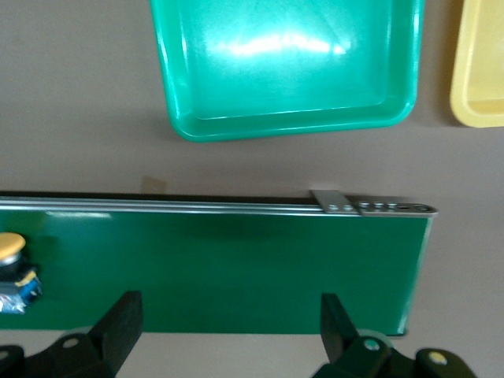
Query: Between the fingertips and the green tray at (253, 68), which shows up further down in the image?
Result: In the image, the fingertips appear further down.
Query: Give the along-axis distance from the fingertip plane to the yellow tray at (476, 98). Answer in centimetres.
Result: About 17.9cm along the axis.
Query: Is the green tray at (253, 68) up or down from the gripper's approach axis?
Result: You'd move up.
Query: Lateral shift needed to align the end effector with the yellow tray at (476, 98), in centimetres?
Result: Probably 25.5cm to the right.
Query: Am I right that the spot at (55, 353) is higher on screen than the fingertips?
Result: No.
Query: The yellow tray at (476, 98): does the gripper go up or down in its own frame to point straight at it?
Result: You'd move up.
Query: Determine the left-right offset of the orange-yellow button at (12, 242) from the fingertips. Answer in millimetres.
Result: 224mm to the left or so.
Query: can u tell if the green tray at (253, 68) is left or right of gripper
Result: My answer: right.
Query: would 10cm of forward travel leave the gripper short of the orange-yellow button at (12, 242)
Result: Yes.
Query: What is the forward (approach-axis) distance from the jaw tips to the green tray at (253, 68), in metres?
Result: That'd be 0.175m.
